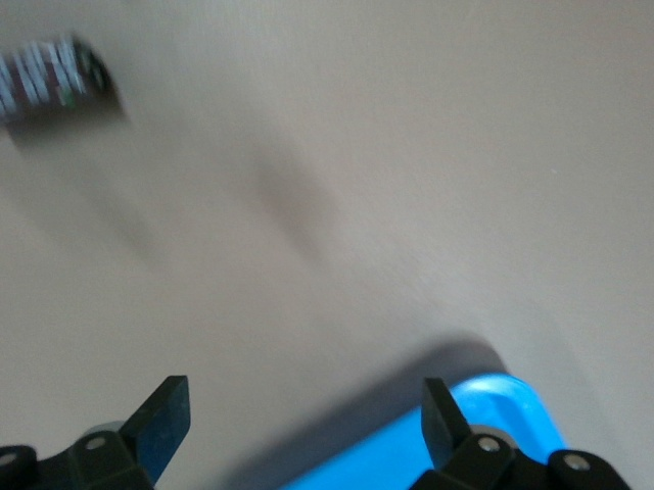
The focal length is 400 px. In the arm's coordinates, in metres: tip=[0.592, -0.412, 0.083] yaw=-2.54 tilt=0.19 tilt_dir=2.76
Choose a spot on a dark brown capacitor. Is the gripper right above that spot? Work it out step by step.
Dark brown capacitor: pixel (48, 77)
Spot straight below the gripper: (298, 313)
Gap right in the image ≈ -0.109 m
Gap up in the image ≈ 0.136 m
Image right, in the arm's axes = (cos(yaw), sin(yaw)) = (cos(-2.54), sin(-2.54)) = (-0.824, -0.566)
Image up, in the arm's axes = (-sin(yaw), cos(yaw)) = (0.566, -0.824)
Move = gap right * image right + gap up * image up = -0.109 * (-0.824, -0.566) + 0.136 * (0.566, -0.824) = (0.167, -0.050) m
Goal = tip + move = (0.592, -0.412) + (0.167, -0.050) = (0.759, -0.462) m
Length of the move = sqrt(0.167^2 + (-0.050)^2) = 0.174 m
Lined up (within 0.02 m)? 0.174 >= 0.02, so no
